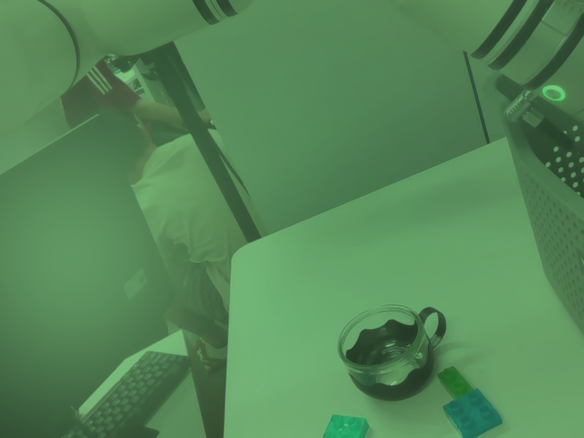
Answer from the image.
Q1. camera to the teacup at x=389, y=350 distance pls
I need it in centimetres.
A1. 48.5

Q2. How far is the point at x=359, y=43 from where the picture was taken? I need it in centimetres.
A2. 80.6

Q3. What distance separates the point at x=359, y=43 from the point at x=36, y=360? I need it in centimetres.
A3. 63.0

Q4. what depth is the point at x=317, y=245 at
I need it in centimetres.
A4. 72.4

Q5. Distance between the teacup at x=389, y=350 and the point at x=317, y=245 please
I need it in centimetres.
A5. 25.8

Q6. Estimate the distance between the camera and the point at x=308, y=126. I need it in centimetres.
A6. 86.5

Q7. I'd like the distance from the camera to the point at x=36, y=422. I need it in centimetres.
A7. 75.4

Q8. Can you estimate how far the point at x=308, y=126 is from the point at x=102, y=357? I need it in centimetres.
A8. 47.6

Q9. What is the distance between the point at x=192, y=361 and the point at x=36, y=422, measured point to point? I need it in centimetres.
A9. 27.6

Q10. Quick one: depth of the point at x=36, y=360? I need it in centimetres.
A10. 74.8

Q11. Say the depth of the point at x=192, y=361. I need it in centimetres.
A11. 97.0

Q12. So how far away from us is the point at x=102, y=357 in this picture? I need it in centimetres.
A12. 85.1

